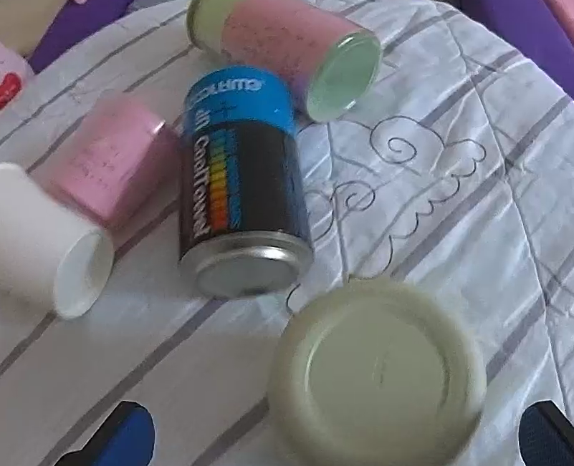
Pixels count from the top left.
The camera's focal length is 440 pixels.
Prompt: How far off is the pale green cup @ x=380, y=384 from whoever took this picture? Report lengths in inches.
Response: About 4.2 in.

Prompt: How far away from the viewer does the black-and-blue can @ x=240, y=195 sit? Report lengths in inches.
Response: About 7.5 in.

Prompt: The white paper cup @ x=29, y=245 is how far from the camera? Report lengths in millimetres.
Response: About 203 mm.

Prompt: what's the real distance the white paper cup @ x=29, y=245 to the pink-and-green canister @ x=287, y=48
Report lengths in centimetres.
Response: About 17.9 cm.

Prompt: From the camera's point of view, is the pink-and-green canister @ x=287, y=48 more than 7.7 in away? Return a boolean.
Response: True

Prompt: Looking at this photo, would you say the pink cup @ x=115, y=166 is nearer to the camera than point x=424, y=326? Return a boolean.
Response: False

